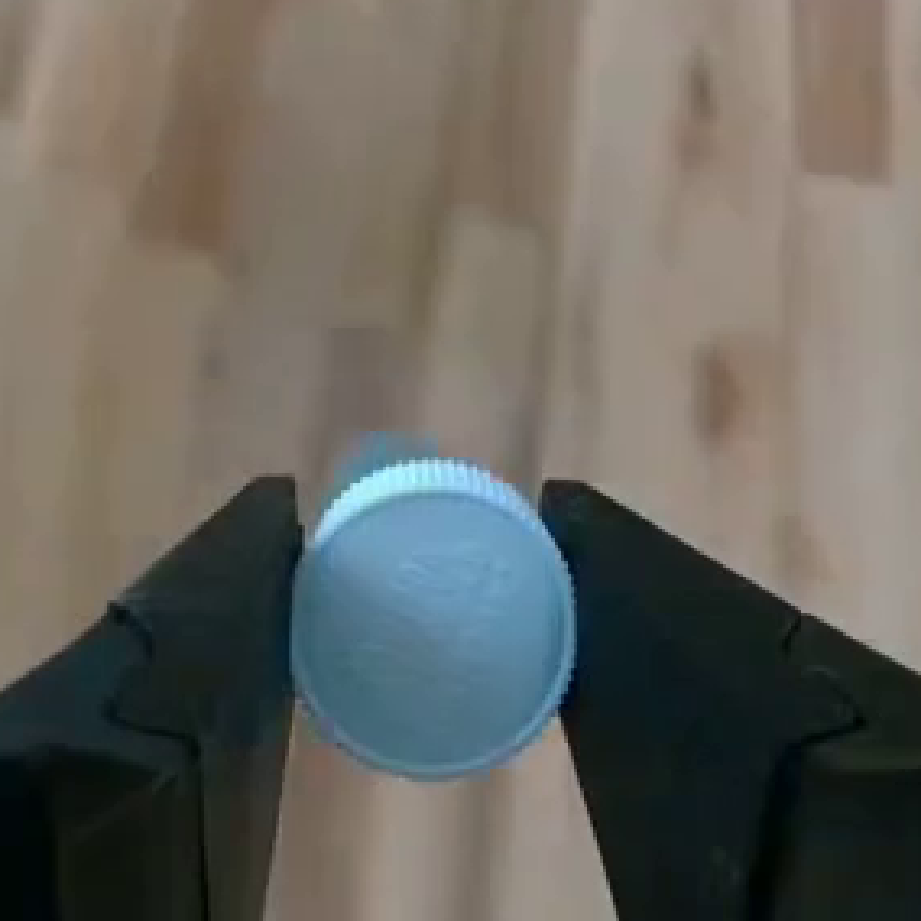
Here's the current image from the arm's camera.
Operator: How broad is the pale blue bottle? Measure in cm. Digits only.
Robot: 2.4
Operator: For this image, determine the depth of the pale blue bottle. Measure in cm. Digits only.
Robot: 8.5
